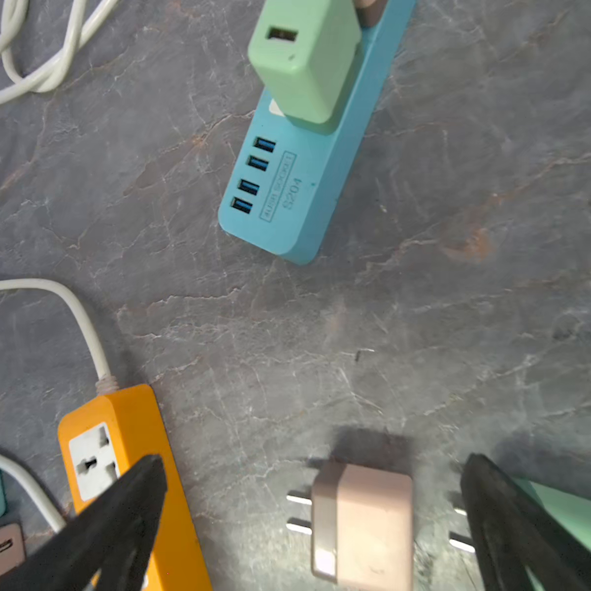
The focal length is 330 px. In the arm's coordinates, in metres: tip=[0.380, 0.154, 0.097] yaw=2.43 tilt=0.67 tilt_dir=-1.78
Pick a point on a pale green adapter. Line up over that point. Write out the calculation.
Pale green adapter: pixel (305, 40)
Where the gripper would land: (366, 405)
Offset right in the image ≈ -0.003 m
Offset up in the image ≈ 0.131 m
Image right, in the arm's axes = (cos(yaw), sin(yaw)) = (cos(2.43), sin(2.43)) = (-0.757, 0.653)
Image up, in the arm's axes = (-sin(yaw), cos(yaw)) = (-0.653, -0.757)
Move = offset right × image right + offset up × image up = -0.003 × (-0.757, 0.653) + 0.131 × (-0.653, -0.757) = (-0.083, -0.101) m
Target = tip + move = (0.380, 0.154) + (-0.083, -0.101) = (0.297, 0.053) m
Length of the move = √((-0.083)² + (-0.101)²) = 0.131 m
Lined up before moving (within 0.02 m)? 0.131 ≥ 0.02, so no
